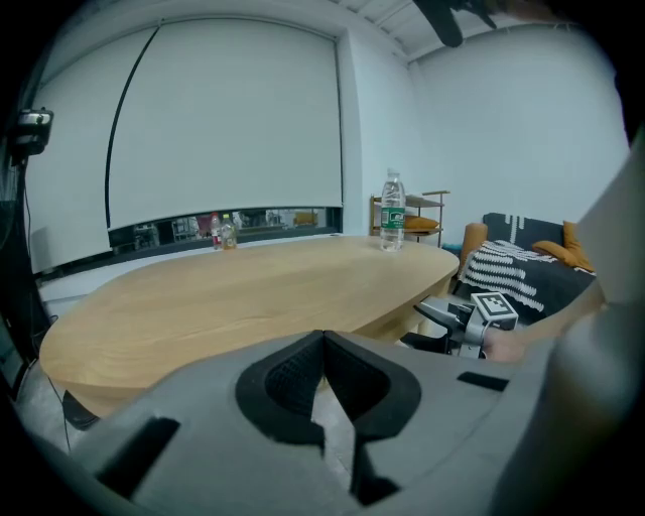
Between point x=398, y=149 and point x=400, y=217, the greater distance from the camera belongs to point x=398, y=149.
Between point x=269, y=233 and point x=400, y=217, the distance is 98.8 cm.
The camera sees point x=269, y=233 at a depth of 112.5 cm.
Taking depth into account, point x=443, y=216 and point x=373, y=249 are 153.8 cm apart.
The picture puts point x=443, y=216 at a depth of 137.1 cm.
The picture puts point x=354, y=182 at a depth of 109.1 cm.
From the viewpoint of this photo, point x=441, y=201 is 112.5 cm away.
